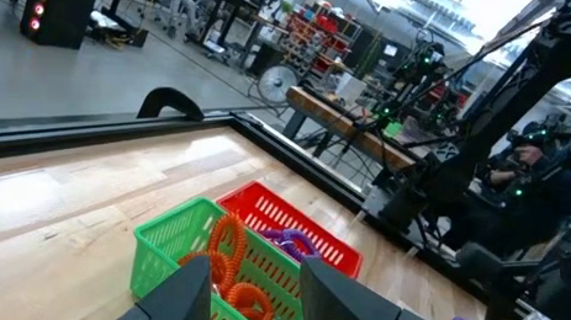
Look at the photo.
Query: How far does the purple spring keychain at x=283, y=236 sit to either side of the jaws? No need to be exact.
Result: 0.05m to the right
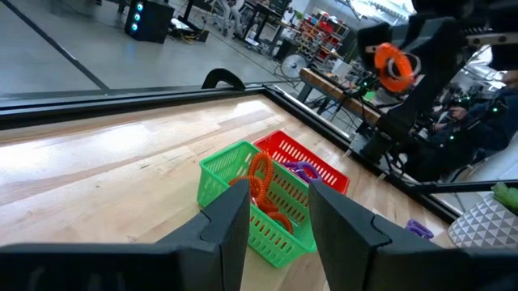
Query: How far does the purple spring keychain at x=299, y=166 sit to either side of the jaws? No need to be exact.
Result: 0.05m to the right
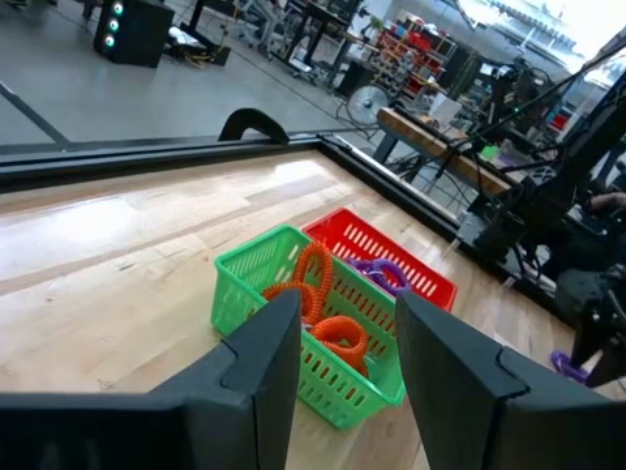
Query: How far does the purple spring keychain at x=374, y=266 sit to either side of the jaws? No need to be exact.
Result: 0.04m to the right
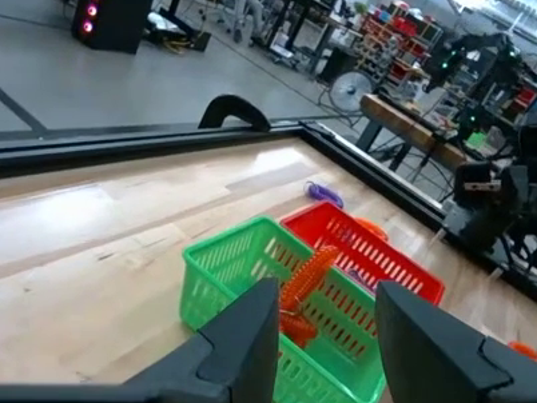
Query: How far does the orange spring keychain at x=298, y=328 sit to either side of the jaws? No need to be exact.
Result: 0.01m to the left
